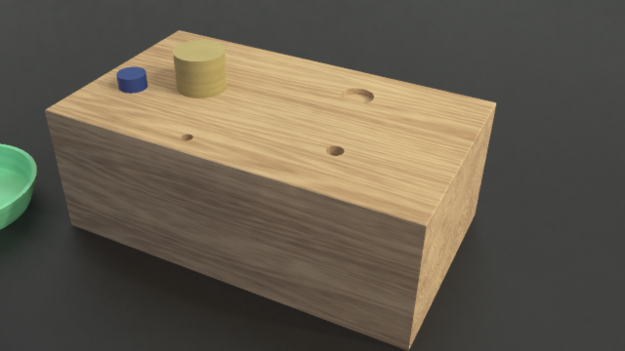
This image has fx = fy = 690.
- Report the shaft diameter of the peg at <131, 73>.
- 15 mm.
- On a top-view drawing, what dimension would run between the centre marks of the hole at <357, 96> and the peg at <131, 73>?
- 117 mm.
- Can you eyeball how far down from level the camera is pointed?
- 35°.
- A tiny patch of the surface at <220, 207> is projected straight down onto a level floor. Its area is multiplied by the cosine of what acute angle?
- 90°.
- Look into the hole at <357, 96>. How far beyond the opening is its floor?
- 4 mm.
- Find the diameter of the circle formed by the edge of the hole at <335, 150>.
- 8 mm.
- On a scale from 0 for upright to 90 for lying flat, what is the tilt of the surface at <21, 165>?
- 21°.
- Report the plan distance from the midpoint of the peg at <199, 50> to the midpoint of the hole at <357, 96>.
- 82 mm.
